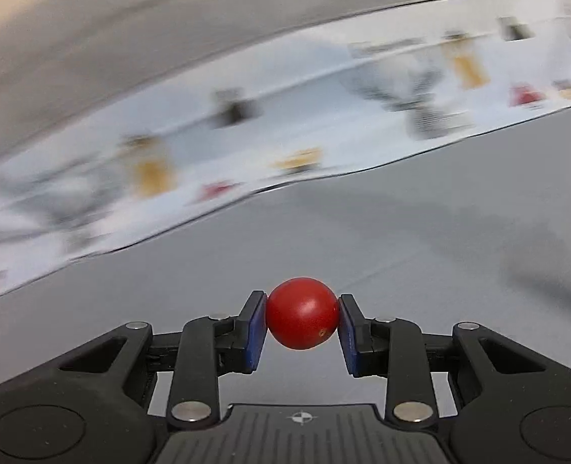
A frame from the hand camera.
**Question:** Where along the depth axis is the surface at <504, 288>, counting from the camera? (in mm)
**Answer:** 293 mm

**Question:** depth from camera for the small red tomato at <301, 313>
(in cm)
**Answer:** 12.9 cm

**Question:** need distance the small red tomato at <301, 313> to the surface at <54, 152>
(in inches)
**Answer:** 23.4 in

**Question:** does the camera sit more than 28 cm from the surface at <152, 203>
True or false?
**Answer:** True

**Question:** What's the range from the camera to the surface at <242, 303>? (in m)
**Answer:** 0.376 m

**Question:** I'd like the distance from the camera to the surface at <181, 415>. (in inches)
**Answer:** 2.3 in

